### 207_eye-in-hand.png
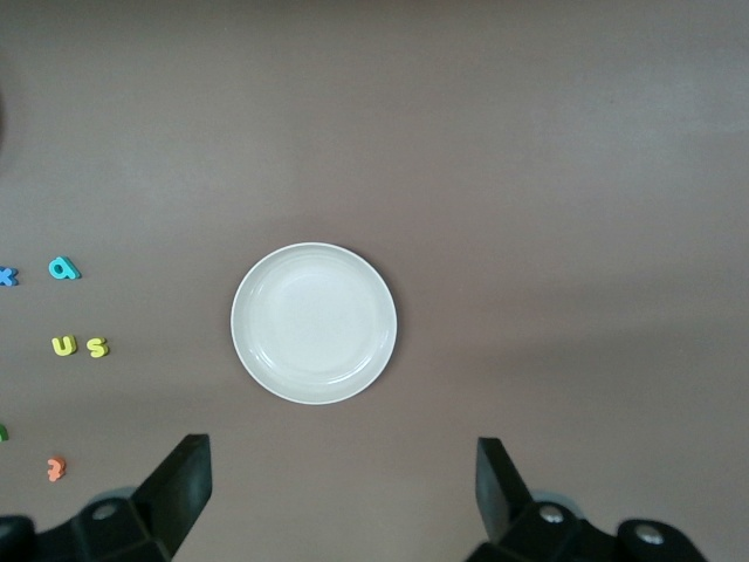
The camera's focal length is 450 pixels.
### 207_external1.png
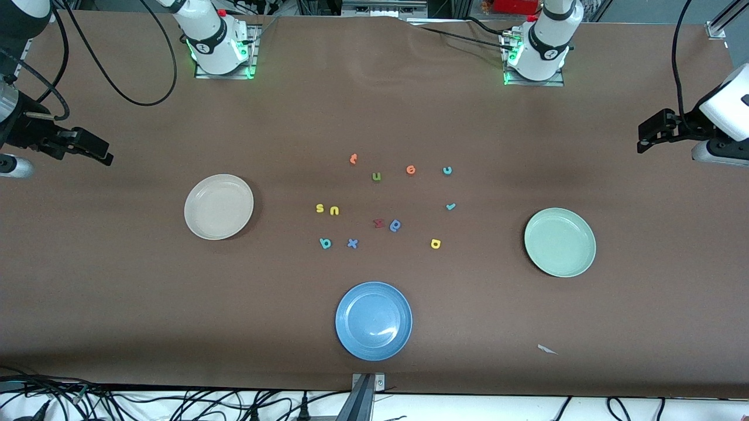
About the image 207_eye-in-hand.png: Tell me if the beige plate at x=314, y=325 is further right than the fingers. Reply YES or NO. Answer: NO
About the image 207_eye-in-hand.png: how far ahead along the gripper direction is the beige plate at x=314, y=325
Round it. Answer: 40 centimeters
